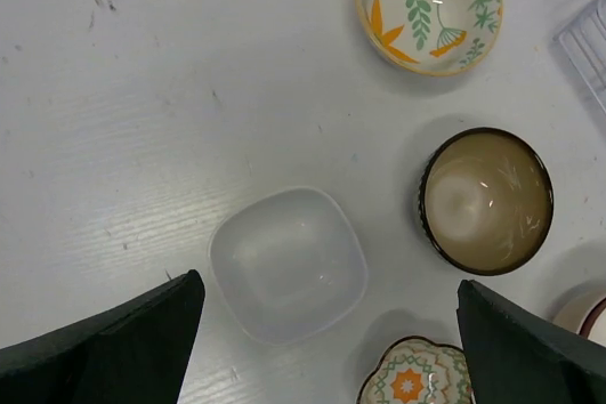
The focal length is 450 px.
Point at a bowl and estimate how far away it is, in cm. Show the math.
Location: (288, 263)
Edges: (224, 298), (354, 233)
Size in the image = sqrt((354 - 224)^2 + (298 - 233)^2) = 145 px
Real size: about 11.6 cm
Distance from the camera = focal length * real size / size in the image = 450 * 11.6 / 145 = 36.0 cm
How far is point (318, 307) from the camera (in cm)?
36.4
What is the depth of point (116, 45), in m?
0.33
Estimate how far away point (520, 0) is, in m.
0.41
